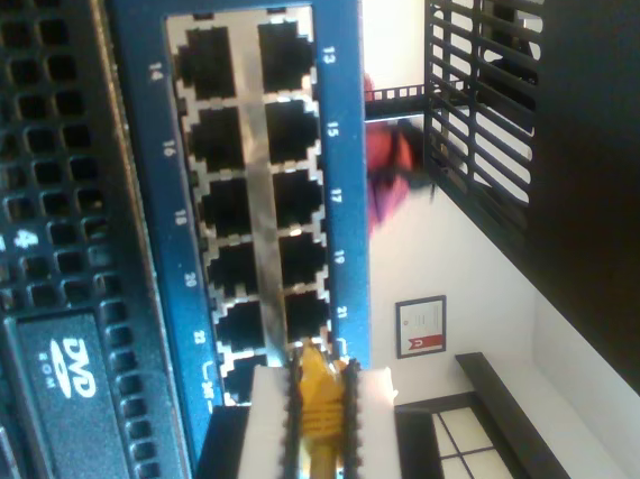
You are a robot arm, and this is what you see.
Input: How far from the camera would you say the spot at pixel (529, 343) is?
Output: 474.2 centimetres
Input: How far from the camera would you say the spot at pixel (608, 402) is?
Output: 376.4 centimetres
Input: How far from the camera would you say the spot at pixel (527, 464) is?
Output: 387.5 centimetres
